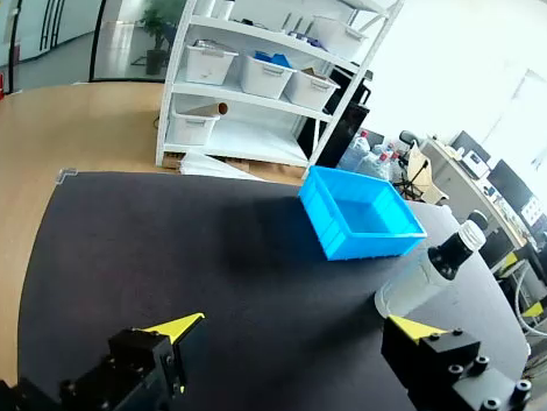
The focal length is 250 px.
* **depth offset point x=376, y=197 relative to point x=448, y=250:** 0.297 m
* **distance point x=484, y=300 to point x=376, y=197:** 0.472 m
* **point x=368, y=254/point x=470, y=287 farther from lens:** point x=470, y=287
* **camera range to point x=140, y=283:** 0.255 m
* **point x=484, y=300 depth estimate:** 0.474 m
